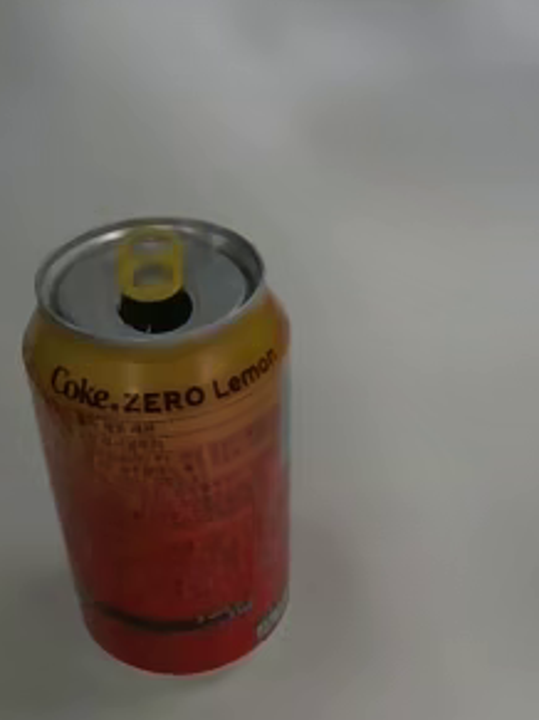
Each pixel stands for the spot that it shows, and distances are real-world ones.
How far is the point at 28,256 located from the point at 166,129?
151 mm

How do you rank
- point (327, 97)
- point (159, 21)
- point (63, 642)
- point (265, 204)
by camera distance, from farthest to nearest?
point (159, 21)
point (327, 97)
point (265, 204)
point (63, 642)

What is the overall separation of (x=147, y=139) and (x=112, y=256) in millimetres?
355

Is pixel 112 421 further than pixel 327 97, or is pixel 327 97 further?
pixel 327 97

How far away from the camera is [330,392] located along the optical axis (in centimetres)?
39.4

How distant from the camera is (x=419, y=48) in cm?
71.1

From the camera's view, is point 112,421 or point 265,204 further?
point 265,204

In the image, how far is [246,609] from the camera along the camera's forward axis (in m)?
0.273

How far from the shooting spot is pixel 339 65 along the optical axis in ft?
2.229

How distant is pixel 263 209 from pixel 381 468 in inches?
7.87

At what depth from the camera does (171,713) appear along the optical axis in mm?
272

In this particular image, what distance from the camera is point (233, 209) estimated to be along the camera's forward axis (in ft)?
1.690

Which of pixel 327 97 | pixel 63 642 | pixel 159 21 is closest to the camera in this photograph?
pixel 63 642

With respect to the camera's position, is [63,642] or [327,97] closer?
[63,642]

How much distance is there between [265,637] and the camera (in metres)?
0.290

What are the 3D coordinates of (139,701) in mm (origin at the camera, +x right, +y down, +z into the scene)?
(-38, 100, 275)

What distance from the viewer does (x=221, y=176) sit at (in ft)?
1.783

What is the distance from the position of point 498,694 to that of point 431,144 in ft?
1.238

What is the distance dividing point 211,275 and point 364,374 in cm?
18.0

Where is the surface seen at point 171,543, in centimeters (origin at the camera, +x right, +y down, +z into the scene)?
(-2.5, 4.7, 24.7)

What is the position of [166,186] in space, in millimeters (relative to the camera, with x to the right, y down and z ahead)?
(-54, -90, 534)

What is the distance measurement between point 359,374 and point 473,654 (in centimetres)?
14.1

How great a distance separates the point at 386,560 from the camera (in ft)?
1.062
